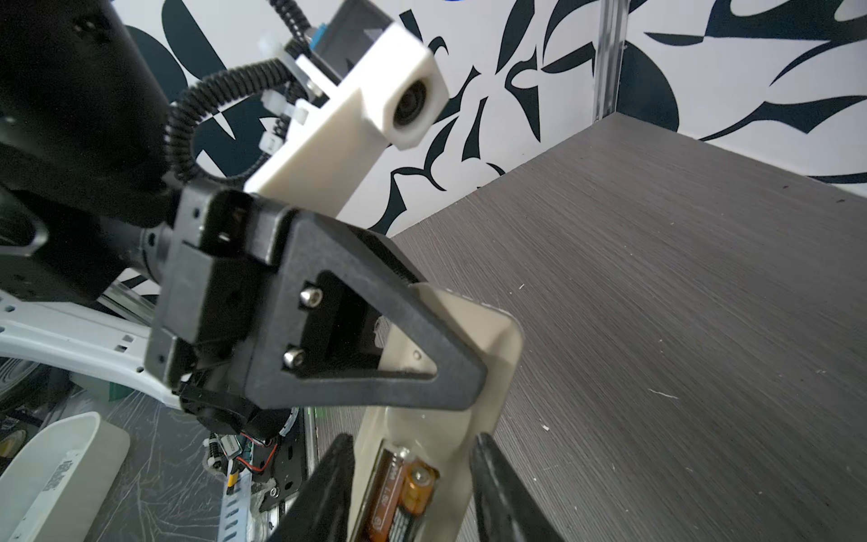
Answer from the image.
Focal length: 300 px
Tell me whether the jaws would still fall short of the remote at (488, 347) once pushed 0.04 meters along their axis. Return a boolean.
False

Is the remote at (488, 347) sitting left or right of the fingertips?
Right.

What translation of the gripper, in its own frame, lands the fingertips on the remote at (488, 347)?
2.6 centimeters to the right, 2.1 centimeters up and 1.9 centimeters forward.

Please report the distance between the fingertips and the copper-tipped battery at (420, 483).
1.9 centimeters.

